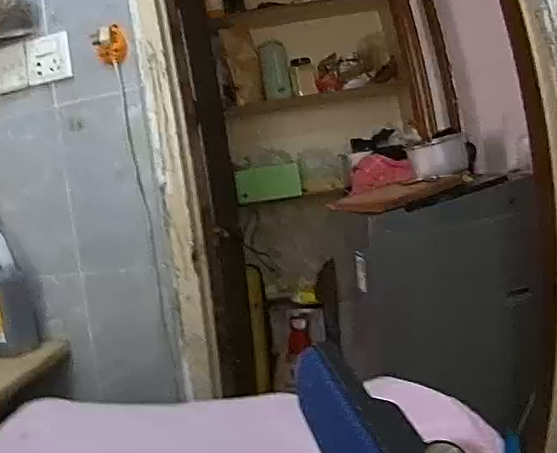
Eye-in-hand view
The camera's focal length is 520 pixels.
Q1. Of the spot at (x=273, y=186) and the spot at (x=195, y=260), which sits deeper in the scene?
A1. spot at (x=273, y=186)

Q2. The spot at (x=91, y=218) vs the spot at (x=383, y=196): is the first one nearer the camera? True or false?
A2. True.

Q3. Let me know the depth of the spot at (x=497, y=353). (Unit: feet) Number only.
A3. 4.1

Q4. In the actual world, the spot at (x=91, y=218) is how far from the spot at (x=195, y=260) in feet? Number only.
A4. 0.6

Q5. How far does the camera sit from the spot at (x=246, y=123) in feet? Number only.
A5. 7.1

Q6. From this vantage point, how far off is the spot at (x=472, y=381) in feet? Number only.
A6. 4.1

Q7. Measure how far the spot at (x=472, y=381) and the spot at (x=383, y=196) are from each other. (Unit: feet) Number only.
A7. 1.7

Q8. Give an estimate of the distance between the spot at (x=273, y=186) and the spot at (x=497, y=353). (Unit: feet) Number only.
A8. 3.5

